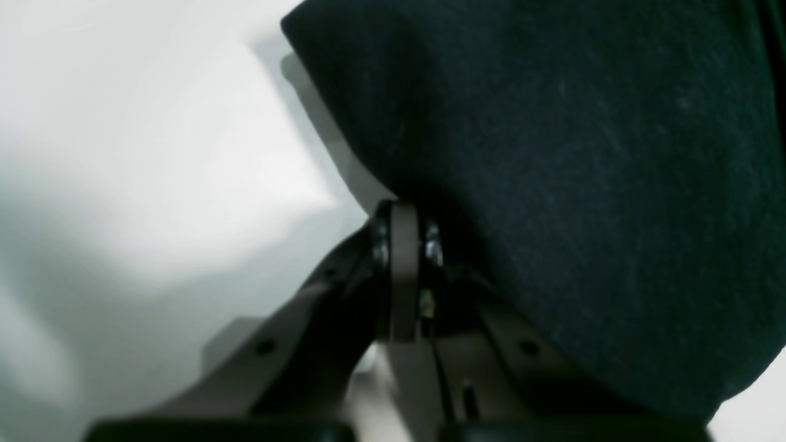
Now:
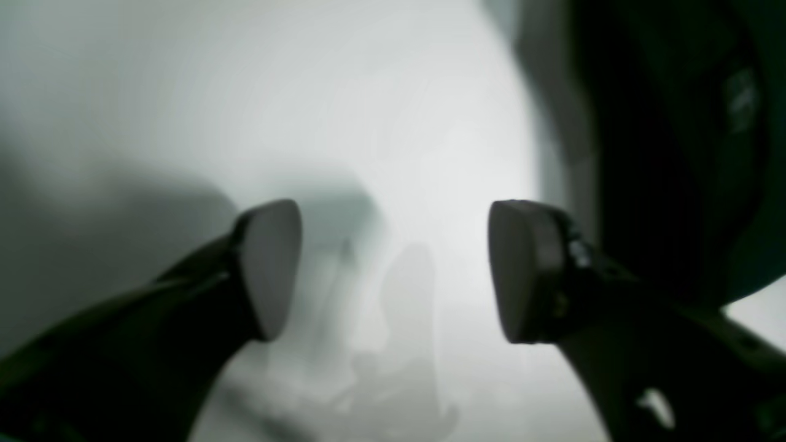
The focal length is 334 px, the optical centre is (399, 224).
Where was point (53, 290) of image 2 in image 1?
out of view
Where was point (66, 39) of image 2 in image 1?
out of view
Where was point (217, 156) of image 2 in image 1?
out of view
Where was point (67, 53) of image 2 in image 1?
out of view
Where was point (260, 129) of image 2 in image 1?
out of view
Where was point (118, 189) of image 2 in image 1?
out of view
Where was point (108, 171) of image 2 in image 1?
out of view
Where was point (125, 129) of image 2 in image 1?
out of view
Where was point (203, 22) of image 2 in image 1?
out of view
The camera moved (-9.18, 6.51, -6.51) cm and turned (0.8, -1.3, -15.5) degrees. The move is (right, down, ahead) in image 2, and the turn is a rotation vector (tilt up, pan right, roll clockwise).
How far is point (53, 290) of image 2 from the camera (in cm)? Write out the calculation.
Match in image 1: out of view, so can't triangulate
Depth ≈ 15.1 cm
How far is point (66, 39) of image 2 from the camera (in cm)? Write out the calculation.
Match in image 1: out of view, so can't triangulate
Depth ≈ 15.1 cm
